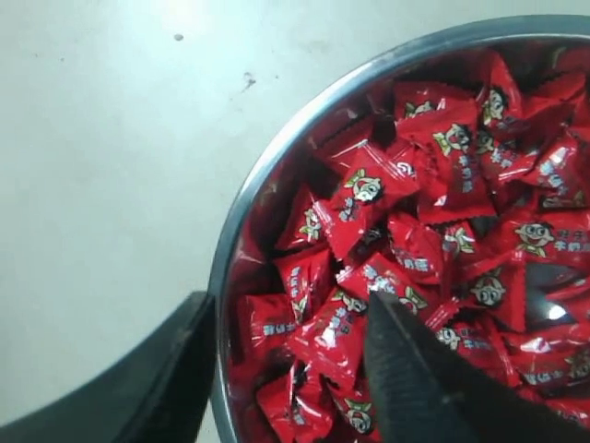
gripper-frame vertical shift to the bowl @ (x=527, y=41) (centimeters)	6.9 up
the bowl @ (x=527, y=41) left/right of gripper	right
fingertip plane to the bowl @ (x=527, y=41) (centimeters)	7.0
